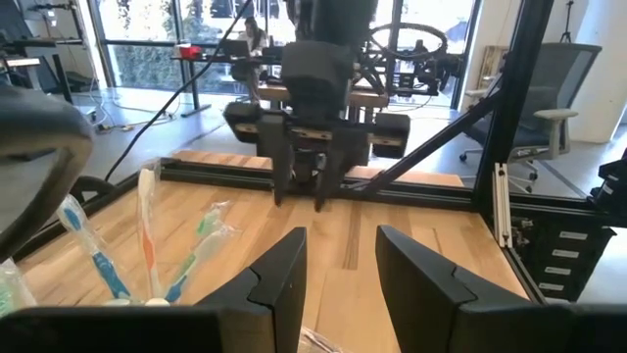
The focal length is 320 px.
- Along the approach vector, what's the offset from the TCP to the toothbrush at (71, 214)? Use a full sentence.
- In the gripper's forward direction, the gap from the tips to the toothbrush at (71, 214) measures 12.2 cm.
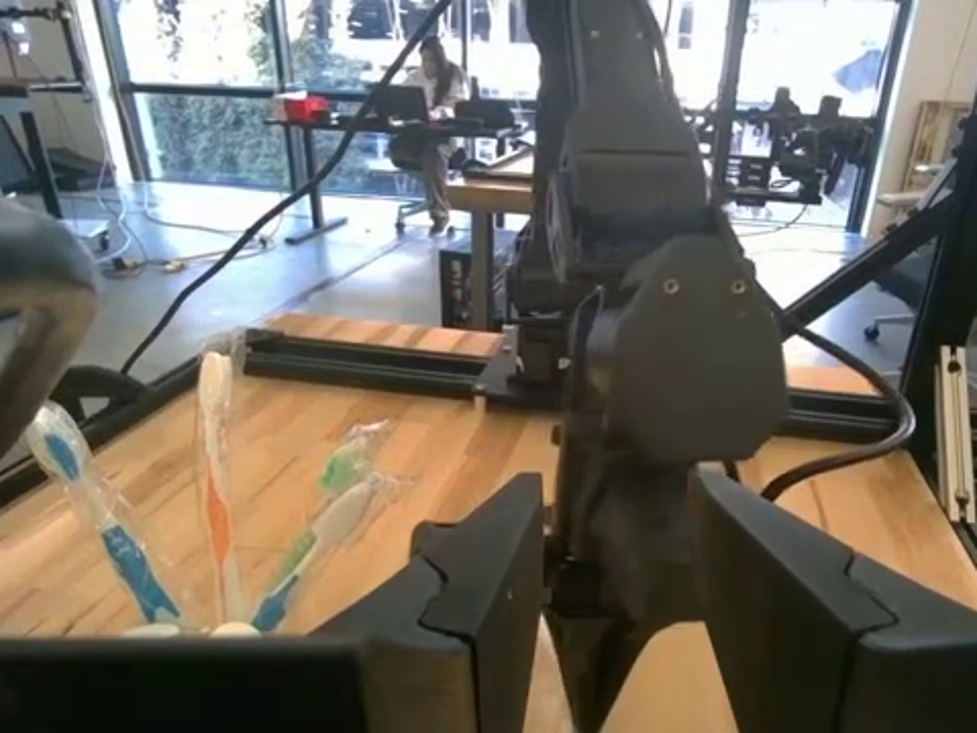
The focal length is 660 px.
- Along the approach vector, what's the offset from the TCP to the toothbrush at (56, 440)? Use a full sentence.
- In the gripper's forward direction, the gap from the tips to the toothbrush at (56, 440) measures 12.1 cm.
